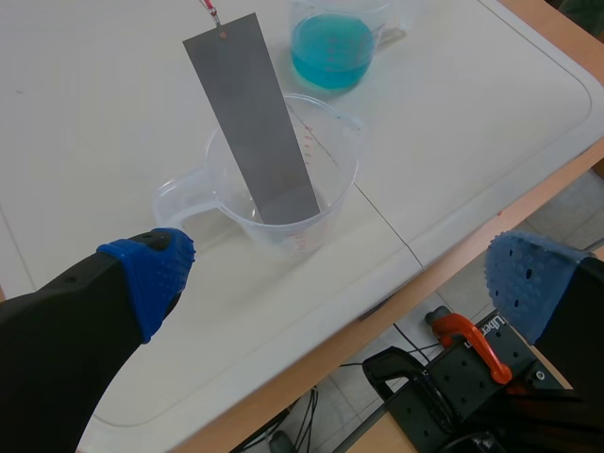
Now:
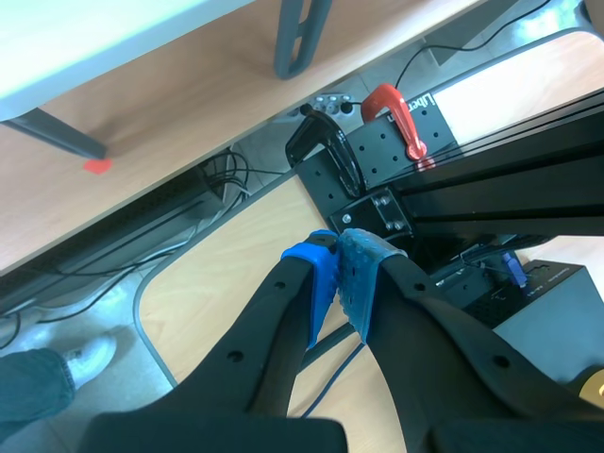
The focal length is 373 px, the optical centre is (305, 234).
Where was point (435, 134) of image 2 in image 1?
[515, 354]
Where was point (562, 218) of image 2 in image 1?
out of view
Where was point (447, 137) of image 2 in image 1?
[527, 355]
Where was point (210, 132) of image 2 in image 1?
[302, 377]
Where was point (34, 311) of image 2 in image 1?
out of view
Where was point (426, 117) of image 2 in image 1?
[501, 338]
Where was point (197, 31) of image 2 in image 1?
hidden
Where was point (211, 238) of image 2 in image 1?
out of view
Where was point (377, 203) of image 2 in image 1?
[479, 442]
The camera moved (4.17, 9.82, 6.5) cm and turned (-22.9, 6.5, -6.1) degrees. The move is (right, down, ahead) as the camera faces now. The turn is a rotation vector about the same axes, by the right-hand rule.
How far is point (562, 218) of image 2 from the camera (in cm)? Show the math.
Match in image 1: out of view, so can't triangulate
Depth ≈ 19.5 cm
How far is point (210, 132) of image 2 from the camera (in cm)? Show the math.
Match in image 1: (302, 377)
Lens distortion: small
With the camera's turn undone = (302, 377) rotated by (22.9, -6.5, 6.1) degrees = (254, 219)
Parallax in y = 219 - 132 = 87 px
Pixels from centre = 219 - 234 = -15 px
Depth = (focal length * move down - pixels from centre * move ahead) / parallax = (373 * 9.82 - (-15) * 6.5) / 87 = (3662.86 - (-97.5)) / 87 = 3760.36 / 87 = 43.2 cm
